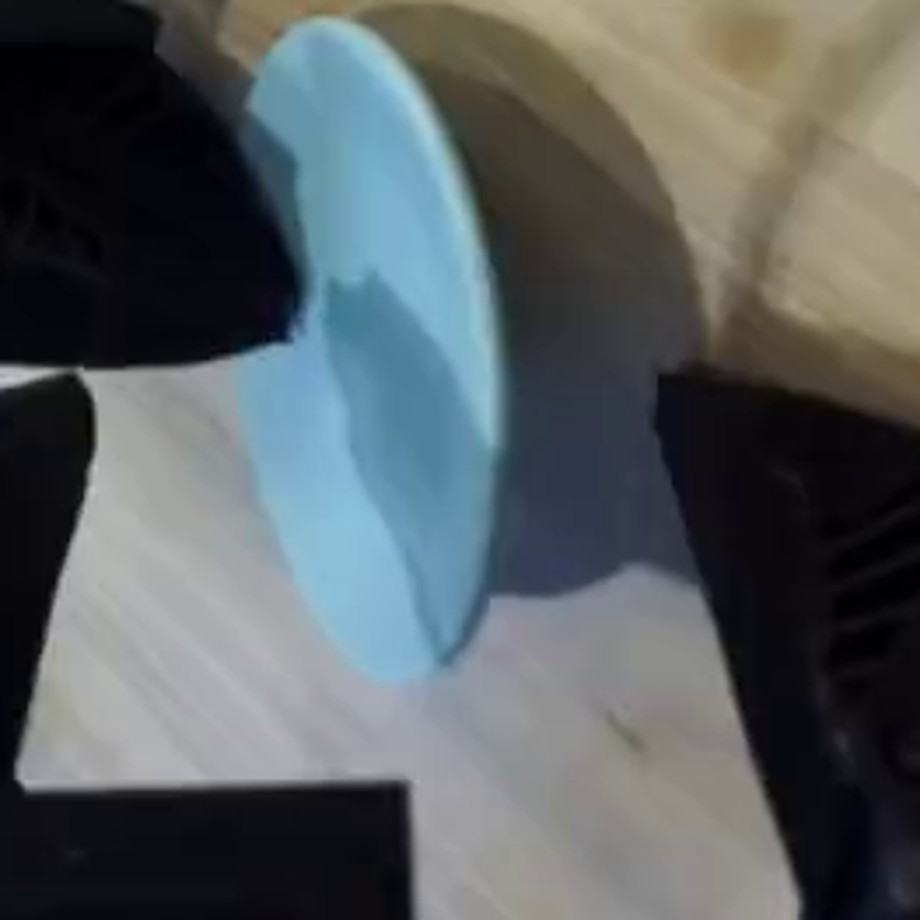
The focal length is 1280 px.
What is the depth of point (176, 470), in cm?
32.3
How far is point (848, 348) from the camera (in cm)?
18.5
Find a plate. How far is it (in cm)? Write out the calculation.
Position in the image: (386, 390)
Endpoints: (370, 33), (370, 673)
Apparent size = 673 - 33 = 640 px
True size ≈ 11.3 cm
Depth = focal length × true size / apparent size = 1280 × 11.3 / 640 = 22.6 cm
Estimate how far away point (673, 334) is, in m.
0.20
